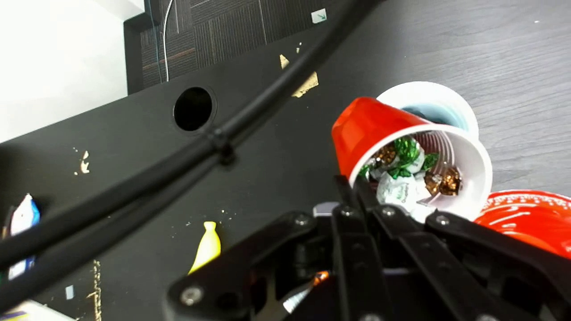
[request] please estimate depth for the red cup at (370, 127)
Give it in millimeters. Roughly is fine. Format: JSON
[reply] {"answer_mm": 181}
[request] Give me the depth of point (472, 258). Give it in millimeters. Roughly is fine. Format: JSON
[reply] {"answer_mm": 111}
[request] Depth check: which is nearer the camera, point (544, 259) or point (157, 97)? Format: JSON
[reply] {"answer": "point (544, 259)"}
